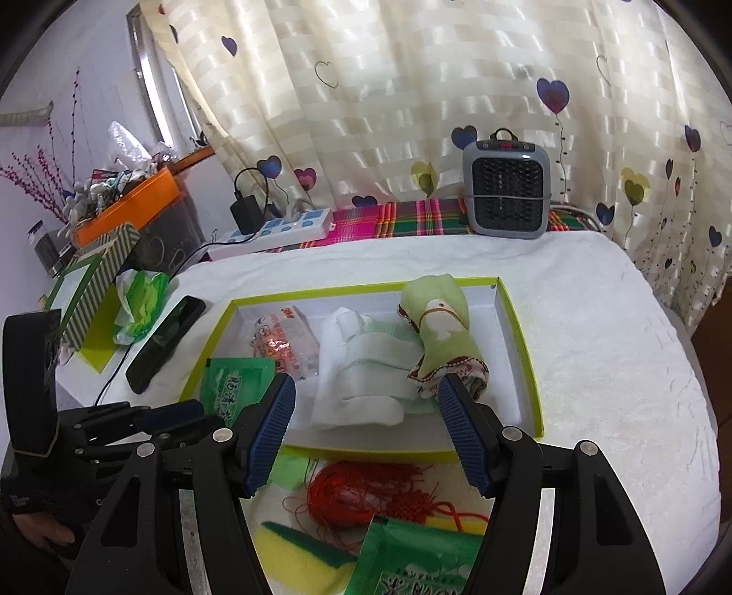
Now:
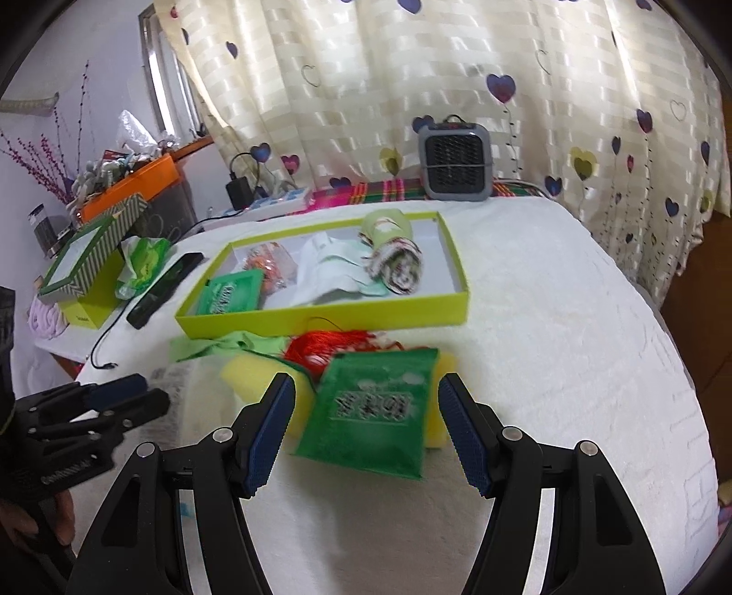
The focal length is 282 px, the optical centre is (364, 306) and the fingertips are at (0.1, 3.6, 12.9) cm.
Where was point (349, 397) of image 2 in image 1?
[394, 580]
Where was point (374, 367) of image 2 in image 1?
[425, 549]
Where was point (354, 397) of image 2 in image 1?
[400, 582]
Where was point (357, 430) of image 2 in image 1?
out of view
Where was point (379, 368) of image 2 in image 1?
[431, 551]
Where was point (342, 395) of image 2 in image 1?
[387, 577]
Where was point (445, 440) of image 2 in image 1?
out of view
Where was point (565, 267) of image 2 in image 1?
[632, 349]
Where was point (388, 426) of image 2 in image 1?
out of view
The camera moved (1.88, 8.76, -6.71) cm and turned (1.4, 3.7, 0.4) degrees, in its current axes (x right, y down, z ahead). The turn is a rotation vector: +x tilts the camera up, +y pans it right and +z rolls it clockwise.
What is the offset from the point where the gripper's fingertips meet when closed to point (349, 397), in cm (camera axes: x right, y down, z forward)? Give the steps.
Same point in image 1: (394, 580)
Lens distortion: too large to triangulate
Estimated depth ≈ 15.4 cm
Right of the camera = (x − centre x) × depth ÷ focal length = (349 − 364) × 15.4 ÷ 282 = -0.8 cm
Down from the camera = (y − centre y) × depth ÷ focal length = (397 − 306) × 15.4 ÷ 282 = 5.0 cm
From the fingertips = (right, down, depth) − fingertips = (-0.8, 5.0, 15.4) − (0.1, 3.6, 12.9) = (-0.9, 1.4, 2.5) cm
Is that point where the fingertips would close? no
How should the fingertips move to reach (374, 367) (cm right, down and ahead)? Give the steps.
Same point in image 1: (425, 549)
Lens distortion: too large to triangulate
Estimated depth ≈ 16.5 cm
Right of the camera = (x − centre x) × depth ÷ focal length = (374 − 364) × 16.5 ÷ 282 = 0.6 cm
Down from the camera = (y − centre y) × depth ÷ focal length = (367 − 306) × 16.5 ÷ 282 = 3.6 cm
From the fingertips = (right, down, depth) − fingertips = (0.6, 3.6, 16.5) − (0.1, 3.6, 12.9) = (0.5, 0.0, 3.6) cm
Is that point where the fingertips would close? no
